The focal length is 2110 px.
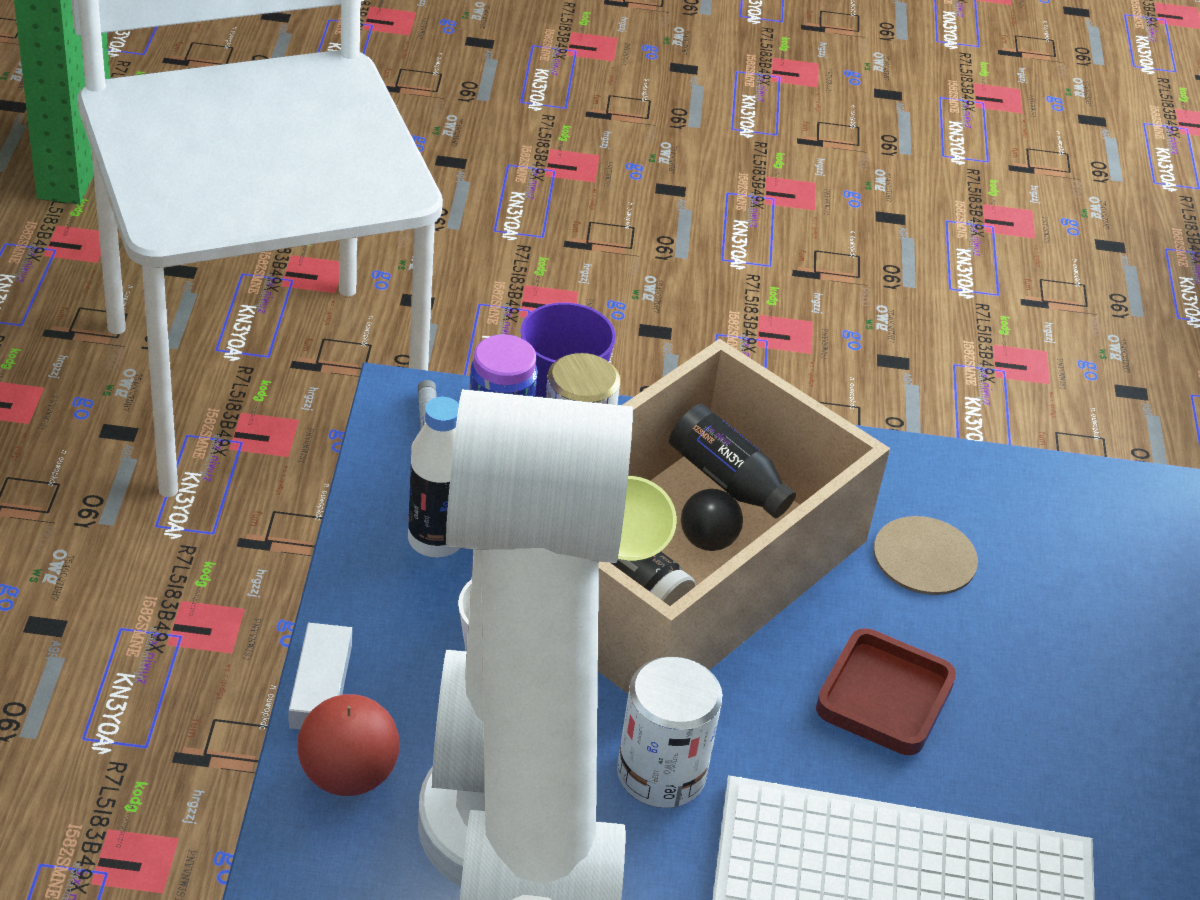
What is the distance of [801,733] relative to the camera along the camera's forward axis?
5.860ft

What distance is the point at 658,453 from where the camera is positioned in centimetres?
197.1

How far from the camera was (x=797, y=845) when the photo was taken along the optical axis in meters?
1.68

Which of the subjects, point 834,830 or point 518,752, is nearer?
point 518,752

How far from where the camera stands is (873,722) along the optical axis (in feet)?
5.84

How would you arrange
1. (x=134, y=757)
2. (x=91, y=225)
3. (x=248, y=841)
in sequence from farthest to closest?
(x=91, y=225)
(x=134, y=757)
(x=248, y=841)

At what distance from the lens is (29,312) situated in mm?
3368

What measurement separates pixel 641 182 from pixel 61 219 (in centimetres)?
101.1

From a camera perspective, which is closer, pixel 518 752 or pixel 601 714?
pixel 518 752

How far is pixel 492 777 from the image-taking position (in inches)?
58.45

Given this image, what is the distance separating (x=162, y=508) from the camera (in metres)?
3.08

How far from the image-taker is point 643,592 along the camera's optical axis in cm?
172.4

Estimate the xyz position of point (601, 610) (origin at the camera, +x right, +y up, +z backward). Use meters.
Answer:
(0.001, -0.135, -1.767)

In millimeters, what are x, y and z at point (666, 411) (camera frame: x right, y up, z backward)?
(61, 35, -1936)

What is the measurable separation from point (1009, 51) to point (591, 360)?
2526mm

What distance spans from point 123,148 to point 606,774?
5.061ft

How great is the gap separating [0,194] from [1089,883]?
98.00 inches
